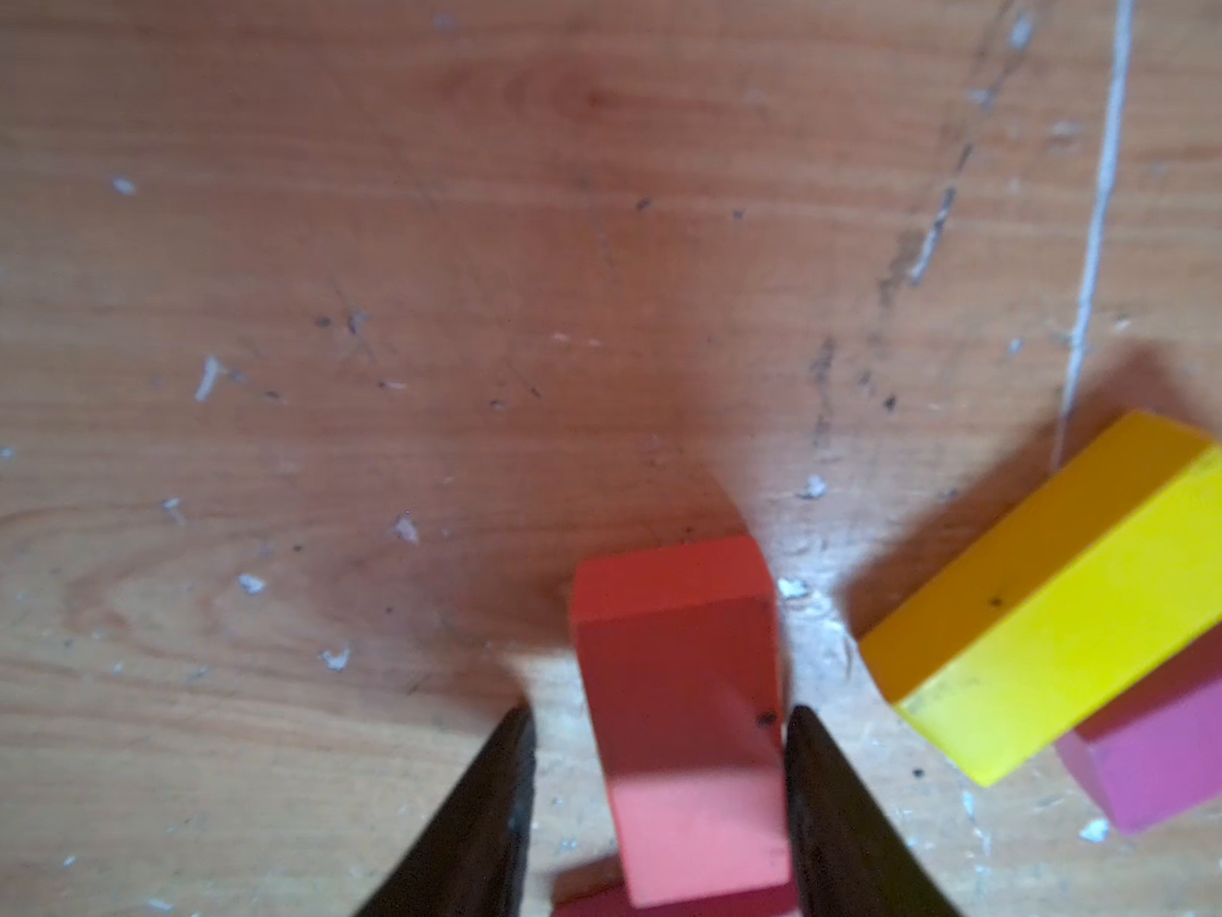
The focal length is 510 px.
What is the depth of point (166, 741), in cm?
9.2
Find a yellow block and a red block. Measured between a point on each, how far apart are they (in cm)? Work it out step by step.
Yellow block: pixel (1142, 545), depth: about 7.3 cm
Red block: pixel (674, 613), depth: about 7.1 cm
Gap in the image plane: about 6.8 cm
Depth gap = 7.3 - 7.1 = 0.2 cm
Distance = sqrt(gap in the image plane^2 + depth gap^2) = sqrt(6.8^2 + 0.2^2) = 6.8 cm
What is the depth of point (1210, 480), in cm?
7.1
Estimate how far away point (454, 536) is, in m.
0.081
